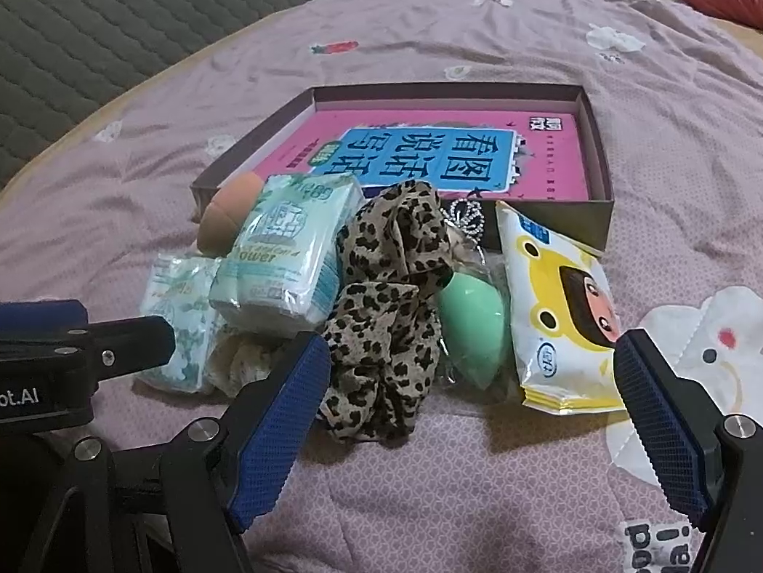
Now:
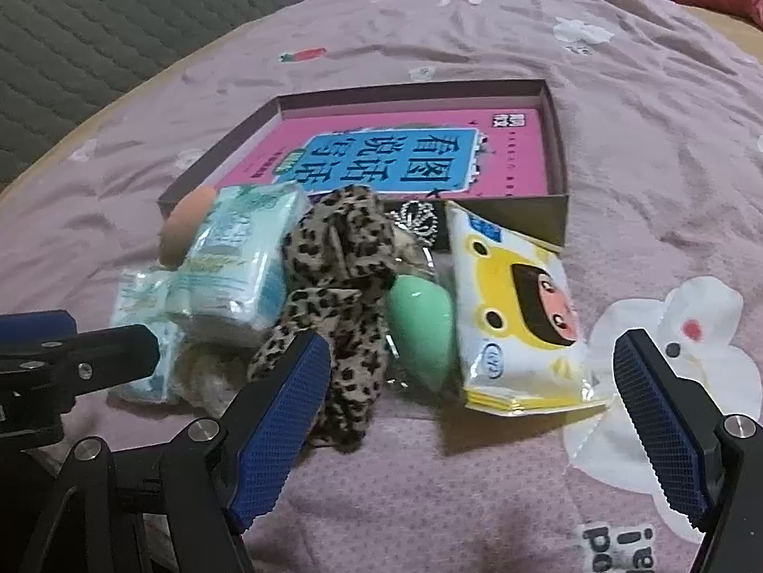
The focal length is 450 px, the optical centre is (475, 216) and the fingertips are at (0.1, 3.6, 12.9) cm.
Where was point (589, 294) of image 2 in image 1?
[630, 299]
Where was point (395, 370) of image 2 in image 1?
[445, 366]
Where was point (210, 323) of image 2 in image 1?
[259, 313]
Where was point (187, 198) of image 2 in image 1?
[225, 185]
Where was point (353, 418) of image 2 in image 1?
[404, 413]
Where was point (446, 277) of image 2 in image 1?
[498, 276]
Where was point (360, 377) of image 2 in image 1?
[414, 372]
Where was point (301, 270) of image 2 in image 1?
[358, 264]
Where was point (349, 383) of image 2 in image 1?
[402, 379]
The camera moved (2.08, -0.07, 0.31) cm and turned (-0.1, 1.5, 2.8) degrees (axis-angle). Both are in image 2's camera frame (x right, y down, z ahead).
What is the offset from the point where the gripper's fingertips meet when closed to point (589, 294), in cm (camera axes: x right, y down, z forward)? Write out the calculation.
Same point in image 1: (630, 299)
Lens distortion: too large to triangulate
Estimated depth ≈ 24.2 cm
Right of the camera ≈ 6.3 cm
Down from the camera ≈ 4.3 cm
From the fingertips = (right, down, depth) − fingertips = (6.3, 4.3, 24.2) − (0.1, 3.6, 12.9) = (6.2, 0.7, 11.3) cm
Would closing now pinch that exact spot? no
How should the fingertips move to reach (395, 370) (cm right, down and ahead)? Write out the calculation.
Same point in image 1: (445, 366)
Lens distortion: small
Corrected for the turn = (445, 366) rotated by (0.1, -1.5, -2.8) degrees = (441, 367)
Parallax in x = 441 − 395 = 46 px
Pixels from centre = 441 − 475 = -34 px
Depth = (focal length × move right − pixels from centre × move ahead) ÷ parallax = (450 × 2.08 − (-34) × 0.31) ÷ 46 = (936 − (-10.54)) ÷ 46 = 946.54 ÷ 46 = 20.6 cm
Right of the camera ≈ -3.9 cm
Down from the camera ≈ 7.4 cm
From the fingertips = (right, down, depth) − fingertips = (-3.9, 7.4, 20.6) − (0.1, 3.6, 12.9) = (-4.0, 3.8, 7.7) cm
Would closing now pinch that exact spot? no
